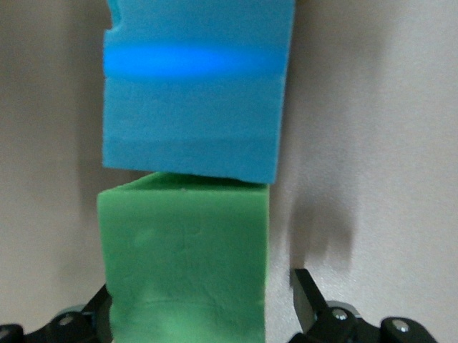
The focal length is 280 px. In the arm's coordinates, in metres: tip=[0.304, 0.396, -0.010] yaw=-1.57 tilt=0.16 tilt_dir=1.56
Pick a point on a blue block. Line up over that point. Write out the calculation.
Blue block: at (197, 86)
Going straight down, the gripper lands at: (212, 273)
Error right in the picture ~ 0.011 m, after correcting for the viewing angle (in raw pixels, the point is left of the landing spot)
Error up in the picture ~ 0.096 m
Picture right, in the arm's axes = (cos(yaw), sin(yaw)) = (cos(-1.57), sin(-1.57)) = (0.001, -1.000)
Picture up, in the arm's axes = (-sin(yaw), cos(yaw)) = (1.000, 0.001)
Move = error right * picture right + error up * picture up = 0.011 * (0.001, -1.000) + 0.096 * (1.000, 0.001) = (0.096, -0.011) m
New position = tip + move = (0.304, 0.396) + (0.096, -0.011) = (0.400, 0.385) m
Length of the move = sqrt(0.096**2 + (-0.011)**2) = 0.097 m
Lined up already (within 0.02 m)? 0.097 >= 0.02, so no
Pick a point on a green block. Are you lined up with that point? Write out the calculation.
Green block: at (183, 251)
Going straight down, the gripper lands at: (212, 273)
Error right in the picture ~ 0.006 m, after correcting for the viewing angle (in raw pixels, the point is left of the landing spot)
Error up in the picture ~ 0.041 m
Picture right, in the arm's axes = (cos(yaw), sin(yaw)) = (cos(-1.57), sin(-1.57)) = (0.001, -1.000)
Picture up, in the arm's axes = (-sin(yaw), cos(yaw)) = (1.000, 0.001)
Move = error right * picture right + error up * picture up = 0.006 * (0.001, -1.000) + 0.041 * (1.000, 0.001) = (0.041, -0.006) m
New position = tip + move = (0.304, 0.396) + (0.041, -0.006) = (0.345, 0.390) m
Length of the move = sqrt(0.041**2 + (-0.006)**2) = 0.041 m
Lined up (within 0.02 m)? 0.041 >= 0.02, so no
